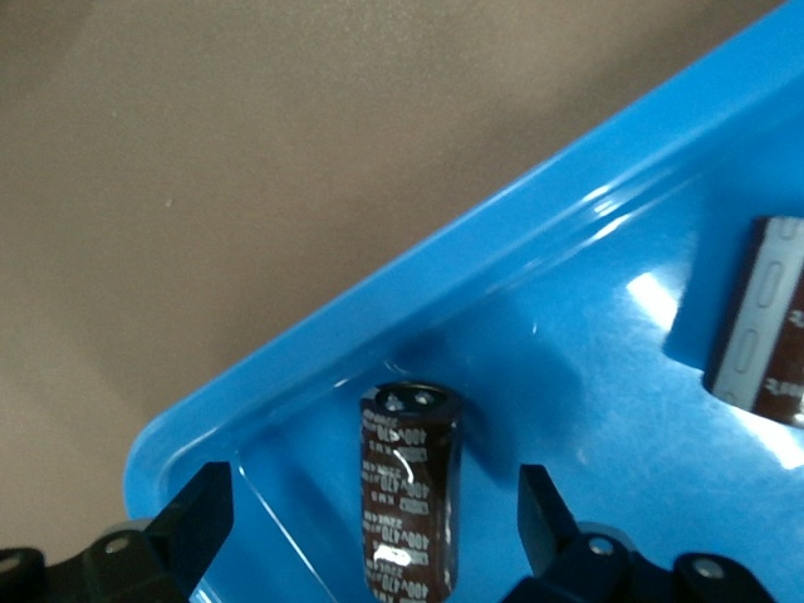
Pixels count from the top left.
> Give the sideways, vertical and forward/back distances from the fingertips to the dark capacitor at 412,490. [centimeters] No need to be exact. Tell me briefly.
1 cm right, 2 cm up and 3 cm back, gripper frame.
